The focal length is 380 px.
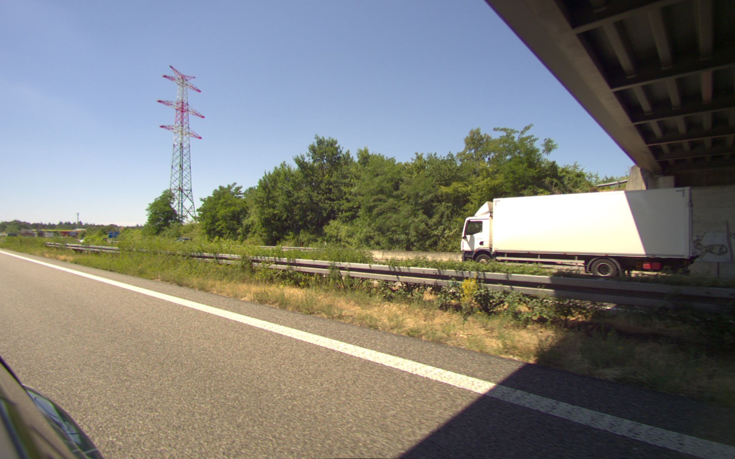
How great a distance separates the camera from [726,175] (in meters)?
20.8

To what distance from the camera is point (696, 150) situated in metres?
18.1

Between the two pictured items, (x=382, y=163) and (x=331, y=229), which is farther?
(x=331, y=229)

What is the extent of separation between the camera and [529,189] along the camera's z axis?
99.0 feet

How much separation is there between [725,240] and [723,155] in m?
10.9

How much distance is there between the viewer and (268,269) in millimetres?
10227

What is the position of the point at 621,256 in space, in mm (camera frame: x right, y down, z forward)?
(10458, 1085, 15382)

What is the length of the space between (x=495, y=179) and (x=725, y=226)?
19693 mm

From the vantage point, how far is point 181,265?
43.2ft

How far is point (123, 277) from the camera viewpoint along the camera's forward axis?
13.2m

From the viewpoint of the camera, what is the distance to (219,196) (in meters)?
59.8

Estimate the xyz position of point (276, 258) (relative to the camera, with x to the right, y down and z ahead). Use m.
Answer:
(-2.30, 0.80, 10.30)

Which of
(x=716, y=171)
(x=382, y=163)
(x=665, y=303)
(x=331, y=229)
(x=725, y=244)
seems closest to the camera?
(x=665, y=303)

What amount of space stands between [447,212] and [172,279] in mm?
25287

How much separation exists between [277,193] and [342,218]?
10218 millimetres

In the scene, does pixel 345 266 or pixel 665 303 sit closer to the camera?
pixel 665 303

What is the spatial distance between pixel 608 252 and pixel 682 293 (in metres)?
12.1

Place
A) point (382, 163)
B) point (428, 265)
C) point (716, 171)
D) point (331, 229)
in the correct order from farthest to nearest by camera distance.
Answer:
point (331, 229) → point (382, 163) → point (716, 171) → point (428, 265)

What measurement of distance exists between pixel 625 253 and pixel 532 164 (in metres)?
17.6

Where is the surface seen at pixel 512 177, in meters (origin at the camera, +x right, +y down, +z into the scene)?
(12.24, -4.03, 30.99)

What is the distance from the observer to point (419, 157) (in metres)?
39.3

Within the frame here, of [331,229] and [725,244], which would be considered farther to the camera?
[331,229]

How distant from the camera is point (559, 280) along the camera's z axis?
563cm
